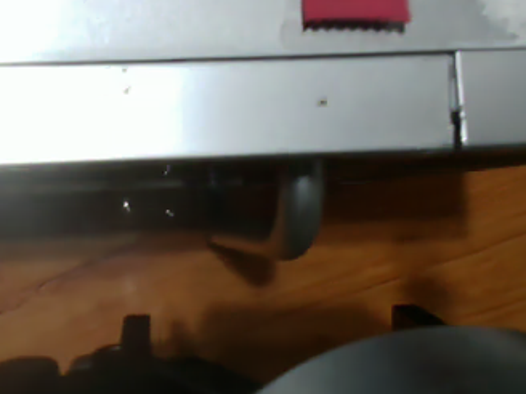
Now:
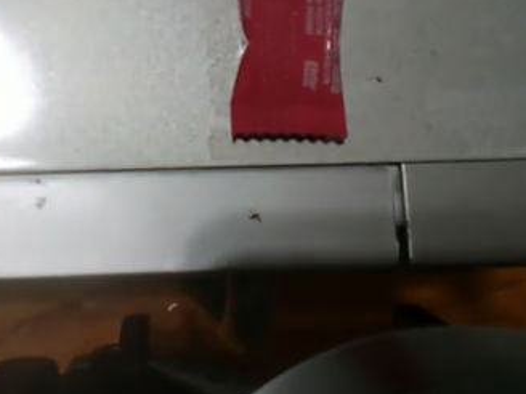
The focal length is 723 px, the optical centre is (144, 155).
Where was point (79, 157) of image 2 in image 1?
[161, 47]
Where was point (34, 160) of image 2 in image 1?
[121, 50]
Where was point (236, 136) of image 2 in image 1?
[306, 26]
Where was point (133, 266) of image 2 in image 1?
[213, 147]
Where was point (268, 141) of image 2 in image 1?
[335, 31]
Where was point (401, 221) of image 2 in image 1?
[455, 107]
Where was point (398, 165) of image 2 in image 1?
[453, 53]
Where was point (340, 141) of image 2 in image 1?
[402, 30]
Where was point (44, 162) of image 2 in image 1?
[130, 52]
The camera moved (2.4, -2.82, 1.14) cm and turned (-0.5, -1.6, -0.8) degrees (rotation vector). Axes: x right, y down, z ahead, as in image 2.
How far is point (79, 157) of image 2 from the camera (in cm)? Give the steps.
Same point in image 1: (161, 47)
Lens distortion: small
Without the rotation = (161, 47) rotated by (0.5, 1.6, 0.8) degrees = (183, 41)
Shift in y = 41 - 157 = -116 px
Pixels from centre = 41 - 155 = -114 px
Depth = (focal length × move down - pixels from centre × move ahead) / shift = (723 × (-2.82) - (-114) × 1.14) / (-116) = (-2038.86 - (-129.96)) / (-116) = -1908.9 / (-116) = 16.5 cm
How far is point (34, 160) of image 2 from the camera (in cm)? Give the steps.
Same point in image 1: (121, 50)
Lens distortion: small
Without the rotation = (121, 50) rotated by (0.5, 1.6, 0.8) degrees = (143, 43)
Shift in y = 43 - 160 = -117 px
Pixels from centre = 43 - 155 = -112 px
Depth = (focal length × move down - pixels from centre × move ahead) / shift = (723 × (-2.82) - (-112) × 1.14) / (-117) = (-2038.86 - (-127.68)) / (-117) = -1911.18 / (-117) = 16.3 cm
